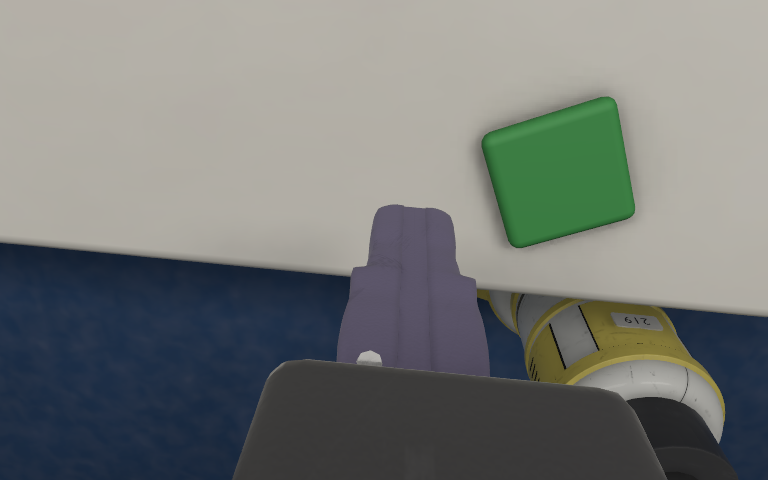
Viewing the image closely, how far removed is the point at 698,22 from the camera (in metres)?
0.22

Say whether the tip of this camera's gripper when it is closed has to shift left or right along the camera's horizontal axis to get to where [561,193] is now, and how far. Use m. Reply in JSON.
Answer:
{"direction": "right", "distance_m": 0.066}

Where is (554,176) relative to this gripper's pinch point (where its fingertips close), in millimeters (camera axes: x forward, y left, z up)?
(74, -62, 24)

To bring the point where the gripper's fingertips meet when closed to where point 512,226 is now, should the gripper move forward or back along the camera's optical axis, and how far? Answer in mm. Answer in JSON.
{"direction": "forward", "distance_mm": 85}

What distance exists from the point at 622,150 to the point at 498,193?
2.04 inches

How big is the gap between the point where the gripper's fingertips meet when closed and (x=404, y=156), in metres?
0.09

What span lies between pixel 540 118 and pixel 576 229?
0.05 m

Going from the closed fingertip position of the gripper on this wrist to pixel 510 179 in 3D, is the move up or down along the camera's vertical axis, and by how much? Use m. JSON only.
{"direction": "up", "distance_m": 0.023}

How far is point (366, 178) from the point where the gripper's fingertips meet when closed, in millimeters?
94

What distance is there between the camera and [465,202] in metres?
0.26

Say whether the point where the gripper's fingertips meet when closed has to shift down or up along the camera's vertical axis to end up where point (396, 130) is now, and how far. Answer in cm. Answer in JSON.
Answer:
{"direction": "up", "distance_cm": 4.4}

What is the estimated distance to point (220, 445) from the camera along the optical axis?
1362 millimetres

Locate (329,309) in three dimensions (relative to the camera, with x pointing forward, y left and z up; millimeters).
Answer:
(1182, 109, -139)

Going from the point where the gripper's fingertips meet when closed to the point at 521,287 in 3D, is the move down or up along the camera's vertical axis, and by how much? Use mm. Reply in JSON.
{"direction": "down", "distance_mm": 24}

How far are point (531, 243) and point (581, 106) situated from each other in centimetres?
6.1

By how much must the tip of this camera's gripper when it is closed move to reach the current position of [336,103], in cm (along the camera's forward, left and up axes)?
(7.5, 2.7, 5.4)

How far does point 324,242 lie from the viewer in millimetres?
273

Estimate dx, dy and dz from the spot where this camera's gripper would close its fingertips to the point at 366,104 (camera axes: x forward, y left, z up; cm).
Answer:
(7.5, 1.5, 5.4)

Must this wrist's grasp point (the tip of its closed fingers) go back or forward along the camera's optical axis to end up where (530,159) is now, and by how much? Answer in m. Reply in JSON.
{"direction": "forward", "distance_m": 0.071}

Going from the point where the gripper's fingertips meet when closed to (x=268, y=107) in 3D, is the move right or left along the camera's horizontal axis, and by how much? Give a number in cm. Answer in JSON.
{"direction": "left", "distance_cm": 5.6}
